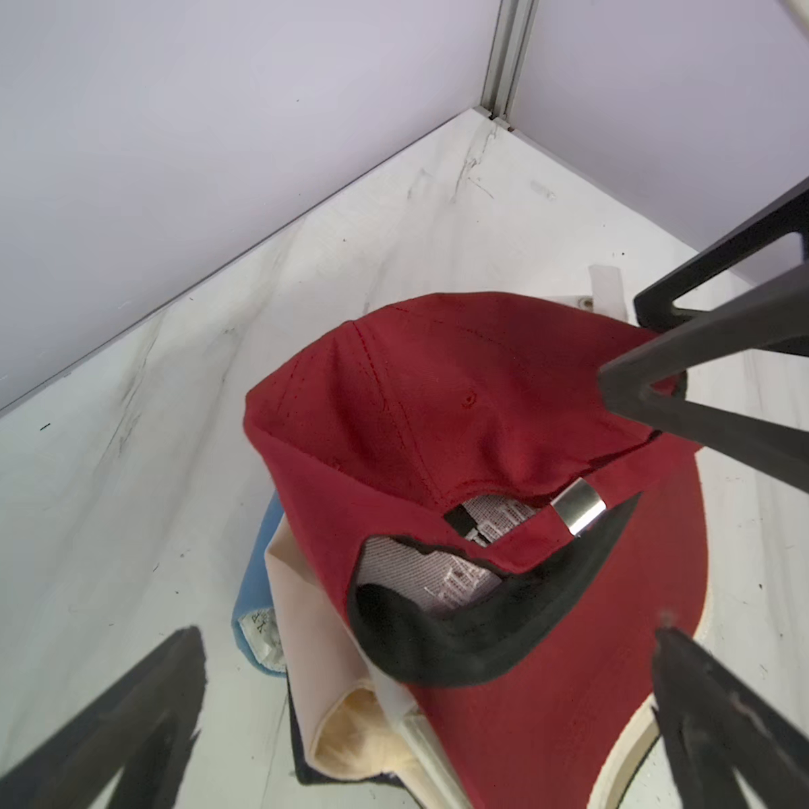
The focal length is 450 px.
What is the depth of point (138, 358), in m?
0.334
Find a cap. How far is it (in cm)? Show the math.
Location: (500, 563)
Edges: (411, 301), (615, 736)
Apparent size = √((615 - 411)² + (736 - 301)²) = 480 px
True size ≈ 21.4 cm
Depth = focal length · true size / apparent size = 450 · 21.4 / 480 = 20.1 cm
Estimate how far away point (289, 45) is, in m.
0.337
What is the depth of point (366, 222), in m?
0.433
